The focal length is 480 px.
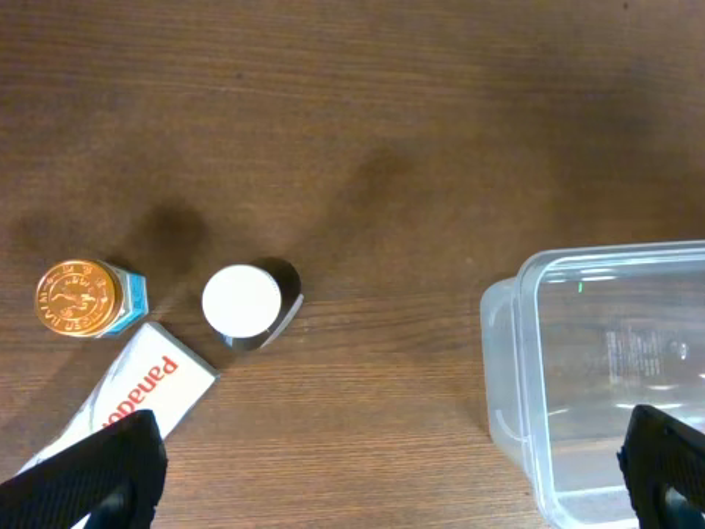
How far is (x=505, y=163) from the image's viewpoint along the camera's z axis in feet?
1.08

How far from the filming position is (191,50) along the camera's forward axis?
32.7cm

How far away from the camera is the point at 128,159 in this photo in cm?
31.6

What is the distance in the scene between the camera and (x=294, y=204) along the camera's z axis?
0.32 m

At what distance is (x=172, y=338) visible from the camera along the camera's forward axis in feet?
0.93

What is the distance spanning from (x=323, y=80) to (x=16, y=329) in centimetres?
24.5

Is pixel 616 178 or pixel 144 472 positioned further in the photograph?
pixel 616 178

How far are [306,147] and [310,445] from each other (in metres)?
0.19

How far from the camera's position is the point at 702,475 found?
0.07 metres

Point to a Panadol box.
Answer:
(132, 390)

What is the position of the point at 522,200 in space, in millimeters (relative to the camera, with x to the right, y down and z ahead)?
(120, -45, 327)

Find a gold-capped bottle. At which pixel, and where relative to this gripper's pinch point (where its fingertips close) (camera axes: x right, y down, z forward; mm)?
[78,299], offset (-145, -16, 158)

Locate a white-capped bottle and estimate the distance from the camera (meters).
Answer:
[241,300], 0.200 meters

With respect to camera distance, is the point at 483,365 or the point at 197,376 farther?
the point at 483,365

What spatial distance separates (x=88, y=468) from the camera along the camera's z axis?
0.08 m

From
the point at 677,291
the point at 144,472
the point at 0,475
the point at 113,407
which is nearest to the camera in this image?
the point at 144,472

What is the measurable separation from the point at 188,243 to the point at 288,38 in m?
0.15

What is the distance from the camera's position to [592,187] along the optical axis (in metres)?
0.33

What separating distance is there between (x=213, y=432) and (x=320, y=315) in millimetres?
96

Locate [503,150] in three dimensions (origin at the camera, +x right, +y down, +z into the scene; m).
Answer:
(0.107, -0.081, 0.330)
